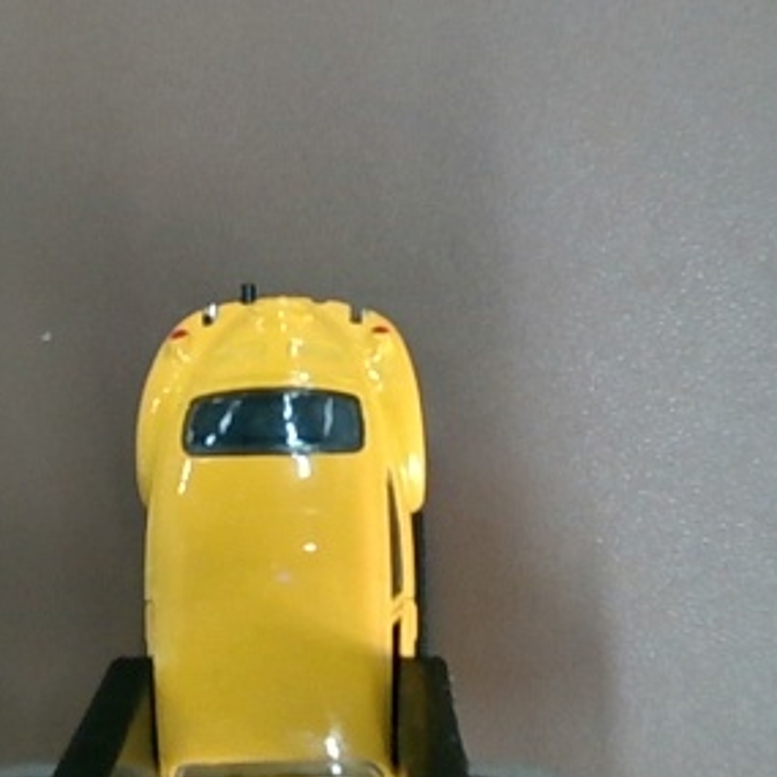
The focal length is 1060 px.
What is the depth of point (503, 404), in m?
0.18
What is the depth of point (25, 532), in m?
0.19
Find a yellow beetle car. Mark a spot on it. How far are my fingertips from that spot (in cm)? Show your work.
Where the fingertips would meet: pixel (274, 716), depth ≈ 16.4 cm
Yellow beetle car: pixel (282, 415), depth ≈ 14.6 cm
Forward = object depth - fingertip depth = 14.6 - 16.4 = -1.8 cm
Right of the fingertips ≈ 0.2 cm
Down from the fingertips ≈ -4.9 cm
Total distance = √(forward² + right² + down²) = √((-1.8)² + 0.2² + (-4.9)²) = 5.2 cm
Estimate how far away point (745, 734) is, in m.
0.17
